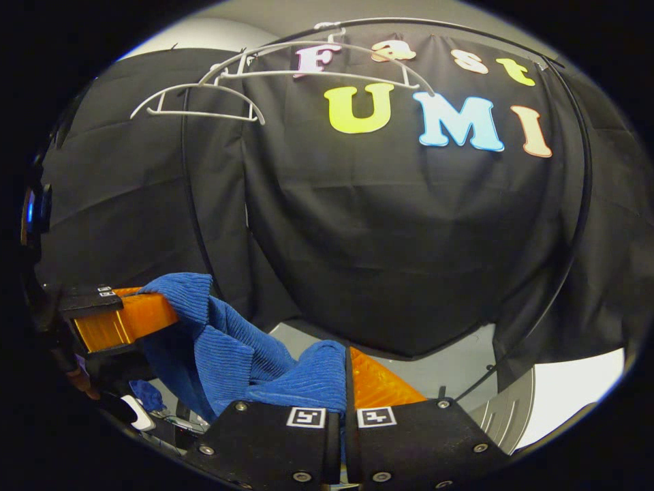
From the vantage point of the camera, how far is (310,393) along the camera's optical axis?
0.09 meters

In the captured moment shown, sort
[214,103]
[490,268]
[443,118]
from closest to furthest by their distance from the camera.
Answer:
[443,118], [490,268], [214,103]

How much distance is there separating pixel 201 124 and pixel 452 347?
1.88 meters

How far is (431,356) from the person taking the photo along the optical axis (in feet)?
2.95

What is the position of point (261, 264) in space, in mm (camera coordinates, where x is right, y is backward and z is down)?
(-360, -1152, 114)

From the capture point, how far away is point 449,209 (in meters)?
0.71

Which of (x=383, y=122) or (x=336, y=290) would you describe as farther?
(x=336, y=290)

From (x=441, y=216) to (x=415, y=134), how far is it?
15.02 inches

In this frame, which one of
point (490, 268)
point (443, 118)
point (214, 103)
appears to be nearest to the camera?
point (443, 118)

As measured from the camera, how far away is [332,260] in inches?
38.38

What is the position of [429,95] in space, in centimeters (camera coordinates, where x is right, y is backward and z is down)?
(40.8, -62.6, -71.2)

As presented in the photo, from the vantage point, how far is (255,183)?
41.10 inches

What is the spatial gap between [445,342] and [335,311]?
63.2cm

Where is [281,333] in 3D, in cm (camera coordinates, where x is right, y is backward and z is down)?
(-26.8, -114.7, 57.3)

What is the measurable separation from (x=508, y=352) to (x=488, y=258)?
0.62m

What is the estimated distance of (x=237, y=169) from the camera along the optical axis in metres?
1.02

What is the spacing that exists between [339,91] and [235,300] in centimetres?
128.7

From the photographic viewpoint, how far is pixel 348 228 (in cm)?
89.8

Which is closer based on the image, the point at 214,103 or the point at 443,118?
the point at 443,118

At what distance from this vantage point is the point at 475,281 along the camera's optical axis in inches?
30.54

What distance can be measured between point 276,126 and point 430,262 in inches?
40.02

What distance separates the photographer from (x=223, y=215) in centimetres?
99.7

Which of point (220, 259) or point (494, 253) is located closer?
point (494, 253)
